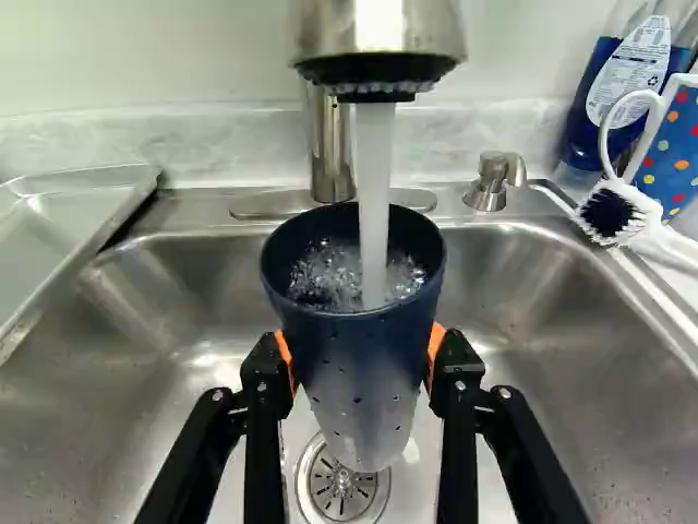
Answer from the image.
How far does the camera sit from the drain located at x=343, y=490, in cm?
25.4

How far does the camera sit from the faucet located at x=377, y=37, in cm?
5.9

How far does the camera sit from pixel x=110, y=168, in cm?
35.4

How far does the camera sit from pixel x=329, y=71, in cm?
6.5

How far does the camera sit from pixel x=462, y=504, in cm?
8.0

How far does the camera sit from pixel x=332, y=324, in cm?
7.8

